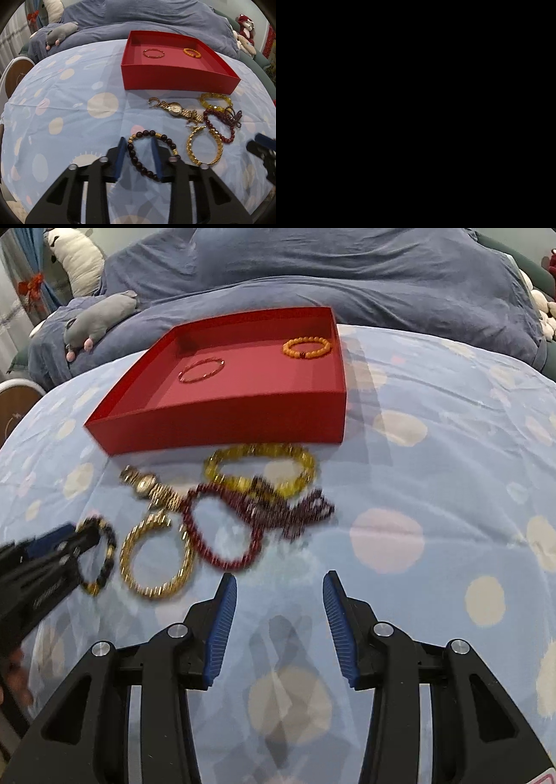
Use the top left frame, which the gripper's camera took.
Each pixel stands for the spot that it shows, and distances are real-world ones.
straight-line distance point x=189, y=160 to point x=64, y=166 ... 16.2 cm.
depth offset point x=205, y=61 relative to point x=137, y=118 ... 11.0 cm.
point x=116, y=31 distance to camera ... 63.8 cm.
true distance point x=217, y=71 to point x=205, y=61 ... 6.8 cm.
point x=64, y=166 camera depth ... 10.3 cm.
camera range gap point x=217, y=71 over point x=189, y=160 ... 10.1 cm.
sensor-to-point x=130, y=140 distance ... 12.6 cm.
point x=116, y=31 to point x=130, y=140 straight line ... 85.4 cm.
